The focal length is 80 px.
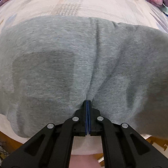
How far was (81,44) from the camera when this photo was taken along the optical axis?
115 mm

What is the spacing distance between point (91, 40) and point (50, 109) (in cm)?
12.9

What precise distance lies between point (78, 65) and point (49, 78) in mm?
46

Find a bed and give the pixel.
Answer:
[73, 9]

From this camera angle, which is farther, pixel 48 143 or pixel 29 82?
pixel 29 82

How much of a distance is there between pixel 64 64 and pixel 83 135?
94 millimetres

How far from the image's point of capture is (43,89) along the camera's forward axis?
0.107m

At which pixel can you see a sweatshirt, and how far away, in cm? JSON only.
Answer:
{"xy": [62, 67], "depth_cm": 11.0}

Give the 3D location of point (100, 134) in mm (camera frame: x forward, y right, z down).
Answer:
(63, 15, 48)

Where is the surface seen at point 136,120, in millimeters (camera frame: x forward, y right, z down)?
(110, 94, 67)

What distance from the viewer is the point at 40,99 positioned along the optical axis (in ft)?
0.345

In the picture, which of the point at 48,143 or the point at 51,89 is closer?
the point at 48,143

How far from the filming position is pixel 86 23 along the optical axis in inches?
4.65

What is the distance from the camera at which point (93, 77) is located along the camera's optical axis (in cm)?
11.6

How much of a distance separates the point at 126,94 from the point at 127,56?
65 millimetres

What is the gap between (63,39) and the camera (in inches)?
4.41

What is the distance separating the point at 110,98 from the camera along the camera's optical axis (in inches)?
4.42

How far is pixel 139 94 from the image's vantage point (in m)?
0.109
